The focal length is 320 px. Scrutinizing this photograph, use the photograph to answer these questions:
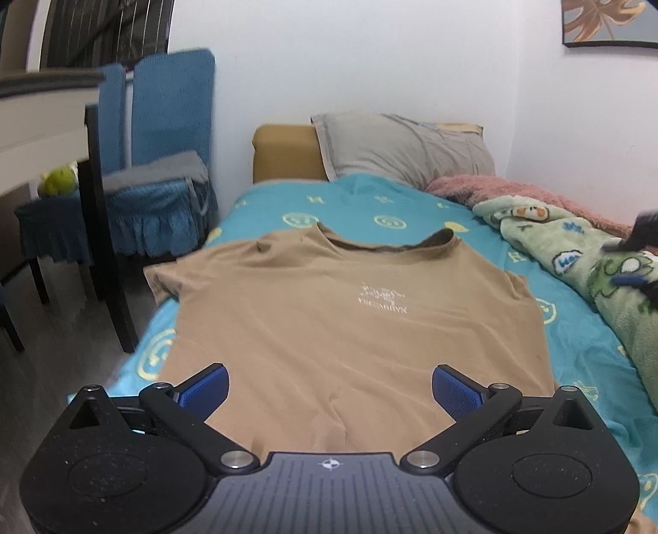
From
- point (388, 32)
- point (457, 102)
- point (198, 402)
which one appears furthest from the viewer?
point (457, 102)

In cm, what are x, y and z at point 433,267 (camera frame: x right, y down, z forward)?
(16.6, -0.1, 48.6)

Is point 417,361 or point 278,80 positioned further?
point 278,80

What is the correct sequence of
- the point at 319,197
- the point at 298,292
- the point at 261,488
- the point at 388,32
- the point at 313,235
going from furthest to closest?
the point at 388,32
the point at 319,197
the point at 313,235
the point at 298,292
the point at 261,488

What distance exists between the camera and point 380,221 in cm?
69.1

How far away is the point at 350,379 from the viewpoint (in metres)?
0.267

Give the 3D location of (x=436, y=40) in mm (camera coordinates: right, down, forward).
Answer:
(428, -939, 999)

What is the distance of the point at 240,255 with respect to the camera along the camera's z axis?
469mm

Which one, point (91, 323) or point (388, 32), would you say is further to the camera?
point (388, 32)

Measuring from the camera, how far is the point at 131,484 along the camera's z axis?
4.1 centimetres

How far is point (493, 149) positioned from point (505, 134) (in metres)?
0.100

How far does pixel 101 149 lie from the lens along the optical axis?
40.39 inches

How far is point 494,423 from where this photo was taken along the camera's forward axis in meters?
0.069

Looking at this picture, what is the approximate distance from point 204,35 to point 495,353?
1400 millimetres

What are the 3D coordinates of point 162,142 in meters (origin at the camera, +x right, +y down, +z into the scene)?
(-0.662, -0.513, 1.081)

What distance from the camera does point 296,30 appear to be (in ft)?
3.202

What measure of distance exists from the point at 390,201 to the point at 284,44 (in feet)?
2.550

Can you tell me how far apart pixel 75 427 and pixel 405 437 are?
0.717 feet

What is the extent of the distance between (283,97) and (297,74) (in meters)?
0.109

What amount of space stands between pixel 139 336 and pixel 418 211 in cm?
90.5

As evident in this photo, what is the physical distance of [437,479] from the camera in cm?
4.9

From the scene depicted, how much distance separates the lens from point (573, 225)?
0.605m
